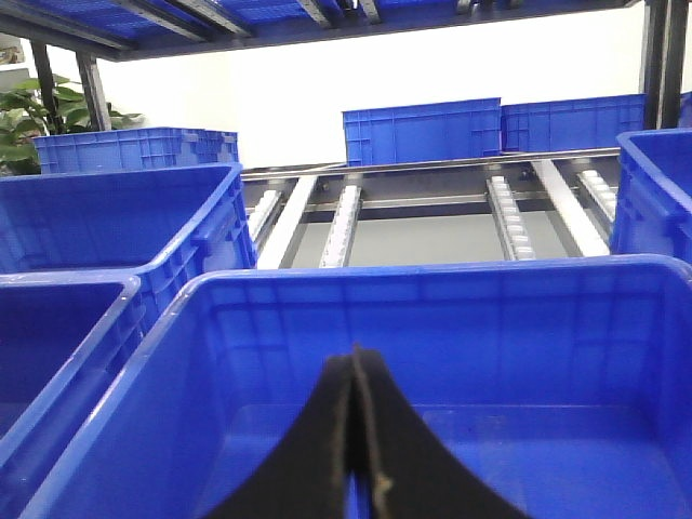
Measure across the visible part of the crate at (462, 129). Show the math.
Physical size ~ 38.1 cm
Edges: (346, 139), (500, 126)
Size in the image = sqrt((500 - 346)**2 + (139 - 126)**2) = 155 px
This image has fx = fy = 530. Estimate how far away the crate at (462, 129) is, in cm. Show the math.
Depth = focal length * physical size / size in the image = 530 * 38.1 / 155 = 130.3 cm
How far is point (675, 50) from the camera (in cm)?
149.3
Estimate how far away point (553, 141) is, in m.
1.565
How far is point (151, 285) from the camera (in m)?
0.508
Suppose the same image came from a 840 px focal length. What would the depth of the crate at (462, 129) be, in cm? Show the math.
Depth = focal length * physical size / size in the image = 840 * 38.1 / 155 = 206.5 cm
